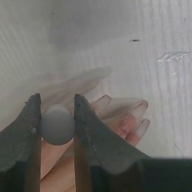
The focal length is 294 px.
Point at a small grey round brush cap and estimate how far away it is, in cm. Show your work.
Location: (58, 124)
Edges: (57, 105), (57, 145)
Size in the image = 145 - 105 = 40 px
Physical size ~ 1.7 cm
Depth = focal length * physical size / size in the image = 294 * 1.7 / 40 = 12.5 cm
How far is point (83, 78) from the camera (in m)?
0.183
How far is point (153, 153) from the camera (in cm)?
21.7
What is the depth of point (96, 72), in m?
0.179
